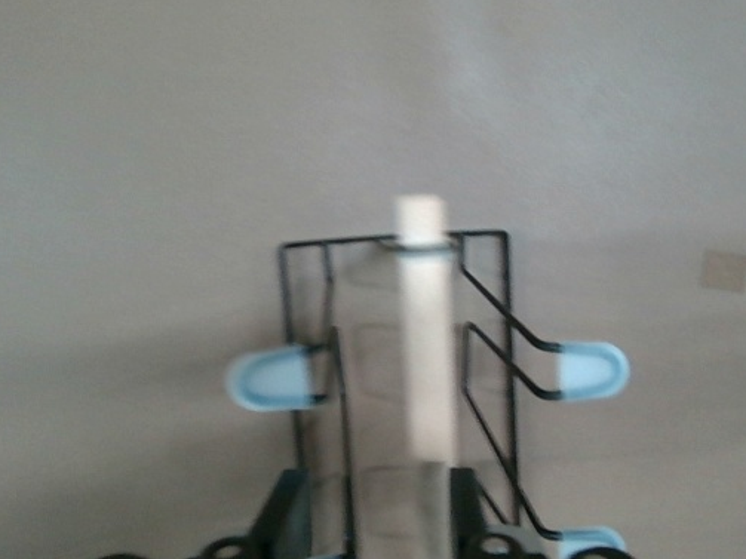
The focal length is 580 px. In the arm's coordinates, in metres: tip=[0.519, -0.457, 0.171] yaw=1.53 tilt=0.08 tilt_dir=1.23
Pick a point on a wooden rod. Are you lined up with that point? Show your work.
Wooden rod: at (424, 350)
Going straight down, the gripper lands at: (375, 354)
Error right in the picture ≈ 0.015 m
Error up in the picture ≈ 0.040 m
Picture right, in the arm's axes = (cos(yaw), sin(yaw)) = (cos(1.53), sin(1.53)) = (0.041, 0.999)
Picture up, in the arm's axes = (-sin(yaw), cos(yaw)) = (-0.999, 0.041)
Move = error right × picture right + error up × picture up = 0.015 × (0.041, 0.999) + 0.040 × (-0.999, 0.041) = (-0.039, 0.017) m
New position = tip + move = (0.519, -0.457) + (-0.039, 0.017) = (0.480, -0.440) m
Length of the move = √((-0.039)² + 0.017²) = 0.043 m
Lined up (within 0.02 m)? 0.043 ≥ 0.02, so no
